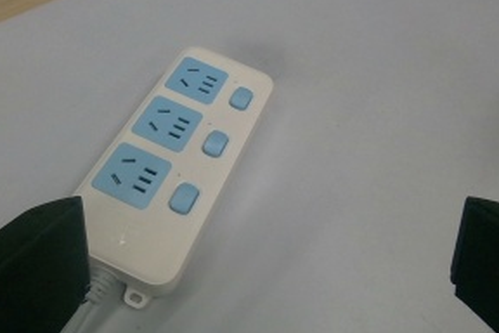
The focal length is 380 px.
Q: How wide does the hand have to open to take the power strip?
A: 6.9 centimeters.
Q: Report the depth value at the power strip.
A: 20.9 centimeters.
